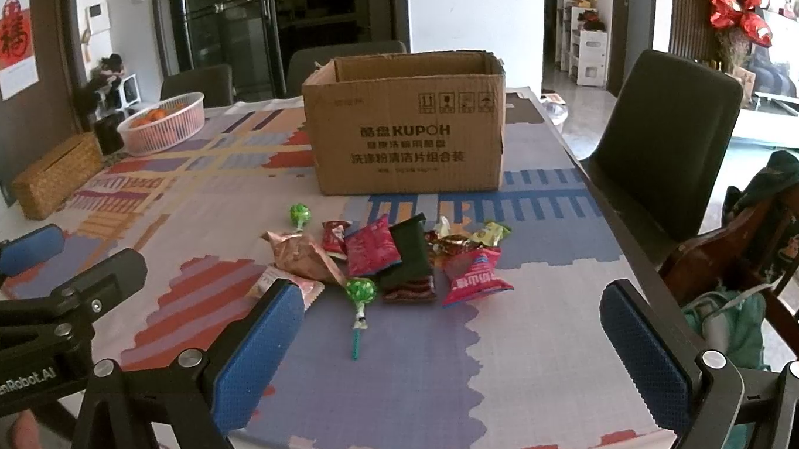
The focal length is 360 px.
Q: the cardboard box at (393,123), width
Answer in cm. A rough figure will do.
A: ~23cm
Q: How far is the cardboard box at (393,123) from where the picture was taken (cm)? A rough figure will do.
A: ~40cm
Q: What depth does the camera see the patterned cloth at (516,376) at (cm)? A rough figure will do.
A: ~23cm
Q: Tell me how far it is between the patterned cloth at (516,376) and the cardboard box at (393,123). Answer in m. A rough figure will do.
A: ~0.29m
